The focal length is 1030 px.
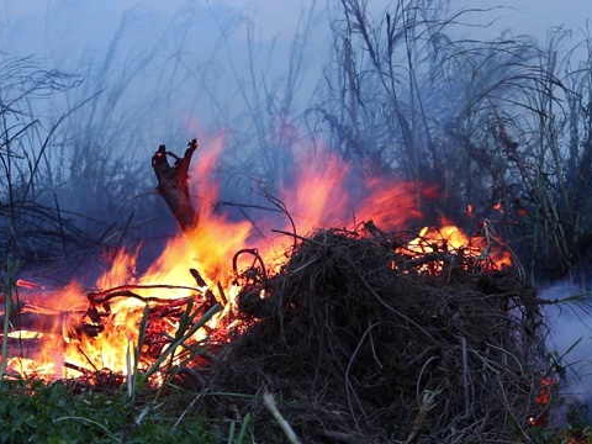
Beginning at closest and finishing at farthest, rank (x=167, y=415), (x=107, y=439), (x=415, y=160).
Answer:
(x=107, y=439)
(x=167, y=415)
(x=415, y=160)

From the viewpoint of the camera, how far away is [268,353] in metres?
5.06

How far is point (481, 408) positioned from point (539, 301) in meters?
1.02

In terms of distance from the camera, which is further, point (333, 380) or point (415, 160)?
point (415, 160)

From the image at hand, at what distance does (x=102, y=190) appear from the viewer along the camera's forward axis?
9341 millimetres

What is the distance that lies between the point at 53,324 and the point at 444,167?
3.74m

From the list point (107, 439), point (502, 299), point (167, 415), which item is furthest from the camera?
point (502, 299)

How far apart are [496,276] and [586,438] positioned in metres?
0.96

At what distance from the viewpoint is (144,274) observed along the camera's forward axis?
685 centimetres

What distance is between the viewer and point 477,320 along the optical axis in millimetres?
5181

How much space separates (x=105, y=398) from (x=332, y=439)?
3.25 feet

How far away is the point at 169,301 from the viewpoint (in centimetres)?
578

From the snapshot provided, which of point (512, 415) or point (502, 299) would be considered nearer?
point (512, 415)

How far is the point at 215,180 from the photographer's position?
8943 millimetres

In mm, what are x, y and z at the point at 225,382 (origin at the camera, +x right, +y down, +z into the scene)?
(-330, 750, 4788)

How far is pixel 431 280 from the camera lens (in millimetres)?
5452

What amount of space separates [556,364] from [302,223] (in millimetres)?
2552

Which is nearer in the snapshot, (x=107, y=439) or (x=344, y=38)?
(x=107, y=439)

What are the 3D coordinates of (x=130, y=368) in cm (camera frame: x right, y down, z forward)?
(-69, 60, 425)

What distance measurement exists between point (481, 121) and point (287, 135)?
77.9 inches

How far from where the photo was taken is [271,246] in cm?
651

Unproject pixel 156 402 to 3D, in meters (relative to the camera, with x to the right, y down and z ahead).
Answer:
(-0.60, 0.78, 4.41)

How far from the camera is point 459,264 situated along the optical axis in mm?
5611
